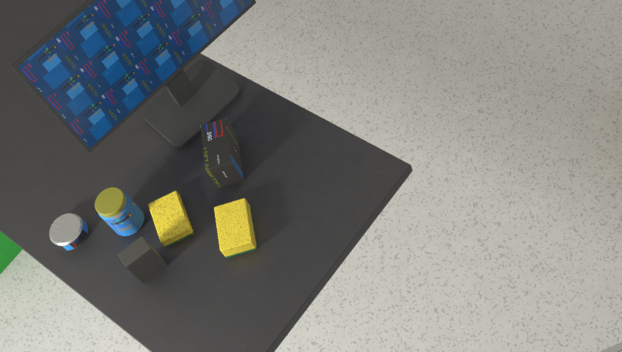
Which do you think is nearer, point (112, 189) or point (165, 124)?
point (112, 189)

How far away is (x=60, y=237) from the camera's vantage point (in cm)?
202.9

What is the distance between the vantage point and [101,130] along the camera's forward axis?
2.01 metres

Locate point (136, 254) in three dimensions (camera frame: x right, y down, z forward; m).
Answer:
(-0.375, 0.169, 1.881)

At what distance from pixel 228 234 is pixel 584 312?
3.985 feet

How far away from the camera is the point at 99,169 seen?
84.46 inches

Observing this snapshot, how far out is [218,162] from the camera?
1962 millimetres

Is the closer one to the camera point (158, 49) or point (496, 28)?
point (158, 49)

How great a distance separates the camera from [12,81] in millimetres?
2377

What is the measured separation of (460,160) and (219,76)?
3.484 ft

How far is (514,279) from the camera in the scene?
2675 millimetres

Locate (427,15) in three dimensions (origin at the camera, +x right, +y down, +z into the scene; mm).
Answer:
(434, -601, 3275)

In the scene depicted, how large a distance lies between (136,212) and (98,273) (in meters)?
0.16

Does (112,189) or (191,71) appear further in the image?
(191,71)

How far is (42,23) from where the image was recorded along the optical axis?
96.85 inches

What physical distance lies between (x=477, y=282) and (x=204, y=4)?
4.116ft

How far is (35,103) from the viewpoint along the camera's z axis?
2.31 metres
